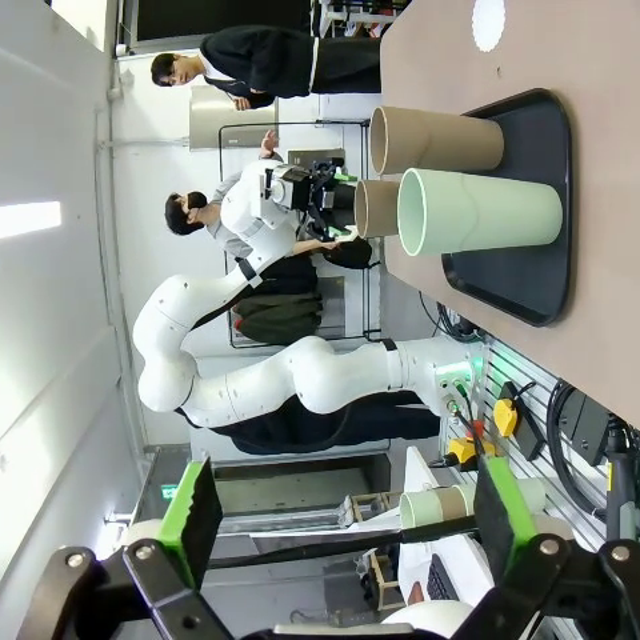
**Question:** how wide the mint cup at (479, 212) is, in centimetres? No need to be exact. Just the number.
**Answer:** 7

